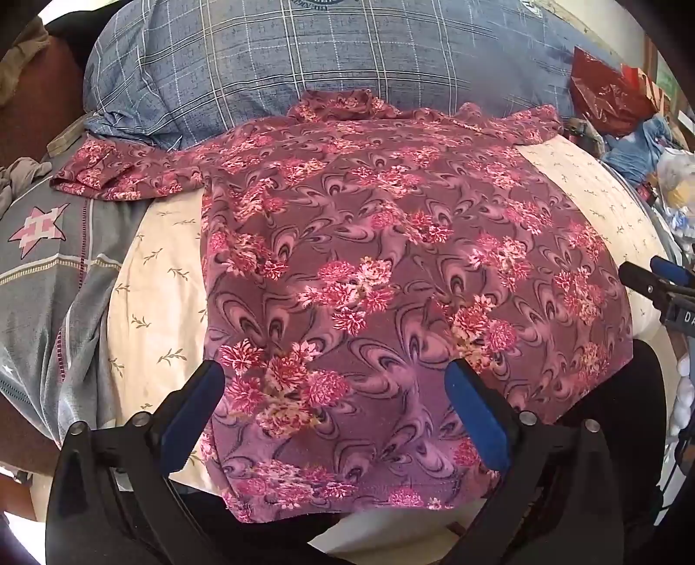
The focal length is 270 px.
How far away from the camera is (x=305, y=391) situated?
14.4 cm

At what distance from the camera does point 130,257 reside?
8.79 inches

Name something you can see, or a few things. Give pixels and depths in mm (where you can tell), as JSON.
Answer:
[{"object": "cream leaf-print cushion", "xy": [161, 278], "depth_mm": 204}, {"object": "grey star-print cloth", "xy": [52, 261]}, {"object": "maroon floral shirt", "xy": [369, 261], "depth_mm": 185}]

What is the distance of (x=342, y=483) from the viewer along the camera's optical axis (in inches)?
4.88

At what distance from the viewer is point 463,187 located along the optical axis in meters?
0.24

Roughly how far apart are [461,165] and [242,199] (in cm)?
24.9

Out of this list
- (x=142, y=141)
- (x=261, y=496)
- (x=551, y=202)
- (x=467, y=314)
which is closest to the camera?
(x=261, y=496)

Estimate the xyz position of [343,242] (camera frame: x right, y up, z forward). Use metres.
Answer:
(0.005, 0.033, 0.200)

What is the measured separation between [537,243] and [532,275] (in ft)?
0.15

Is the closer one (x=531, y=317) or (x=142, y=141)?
(x=531, y=317)

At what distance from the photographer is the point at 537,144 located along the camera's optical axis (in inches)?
13.72

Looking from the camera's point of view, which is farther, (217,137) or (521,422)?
(217,137)

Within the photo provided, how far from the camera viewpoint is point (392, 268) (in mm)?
177

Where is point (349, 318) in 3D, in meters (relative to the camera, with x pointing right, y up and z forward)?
(0.008, -0.020, 0.165)

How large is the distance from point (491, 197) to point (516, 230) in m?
0.05

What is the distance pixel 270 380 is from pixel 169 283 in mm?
136

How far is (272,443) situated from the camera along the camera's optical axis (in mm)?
127

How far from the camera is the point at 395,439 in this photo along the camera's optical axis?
131mm
